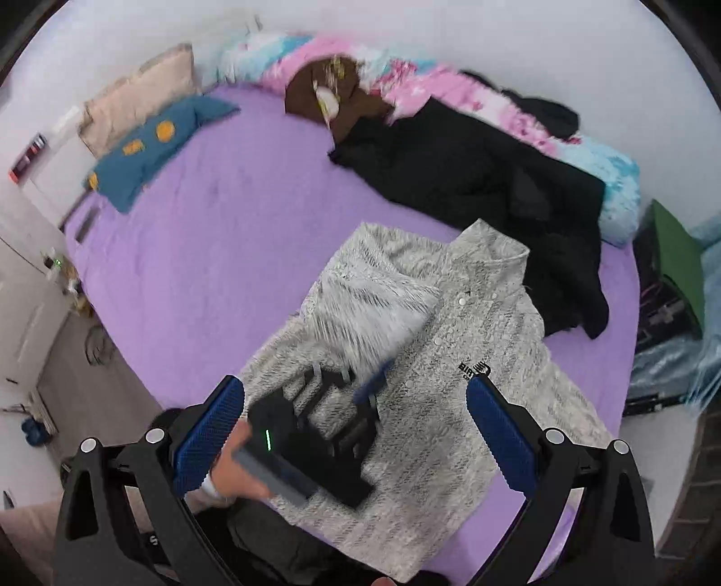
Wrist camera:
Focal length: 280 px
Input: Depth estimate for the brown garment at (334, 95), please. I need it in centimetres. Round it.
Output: 76 centimetres
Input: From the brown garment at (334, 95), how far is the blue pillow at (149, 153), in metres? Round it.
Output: 0.72 metres
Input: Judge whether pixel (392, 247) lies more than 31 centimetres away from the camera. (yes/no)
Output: yes
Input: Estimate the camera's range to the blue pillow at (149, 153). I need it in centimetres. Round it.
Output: 73 centimetres
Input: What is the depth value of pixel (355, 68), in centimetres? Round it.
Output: 75 centimetres
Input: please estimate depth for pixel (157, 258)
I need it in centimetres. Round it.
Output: 64 centimetres
